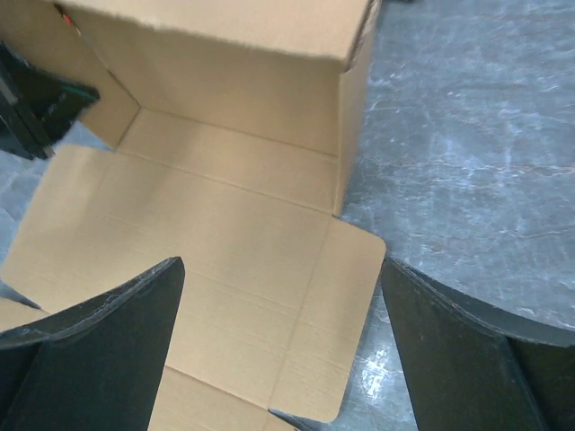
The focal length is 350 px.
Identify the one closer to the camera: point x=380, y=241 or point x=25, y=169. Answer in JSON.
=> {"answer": "point x=380, y=241"}
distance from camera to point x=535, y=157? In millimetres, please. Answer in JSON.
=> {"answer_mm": 323}
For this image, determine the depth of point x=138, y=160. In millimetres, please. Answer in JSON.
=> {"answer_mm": 385}
